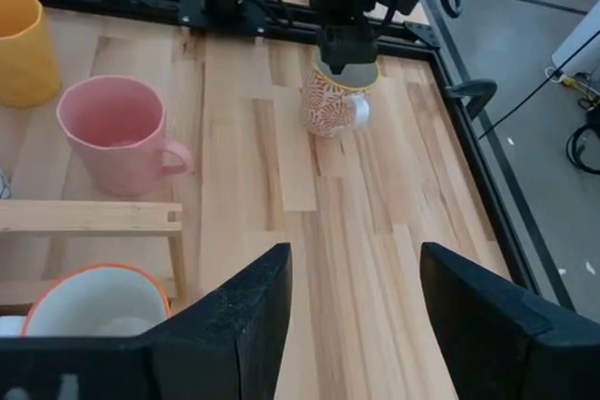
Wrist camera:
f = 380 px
Query: Using the usual image convention with the origin at the top-left corner, which has a greater row index: the pink mug at (110, 107) or the red-rimmed mug at (105, 302)?
[a] the red-rimmed mug [b] the pink mug
Result: [a]
Query: If the arm drove the camera straight at either of the red-rimmed mug at (105, 302) or the cup at the same speed, which would leave more time to stop before impact?
[a] the red-rimmed mug [b] the cup
Result: [b]
Query: In pixel coordinates, is x of the pink mug at (110, 107) minus x of the cup positive or negative?
[a] positive [b] negative
Result: [b]
Query: In standard image coordinates, is the x value of the red-rimmed mug at (105, 302) greater than half the image width?
[a] yes [b] no
Result: [b]
Query: Pick the item nearer the photo's right edge: the pink mug at (110, 107) or the cup?
[a] the cup [b] the pink mug
Result: [a]
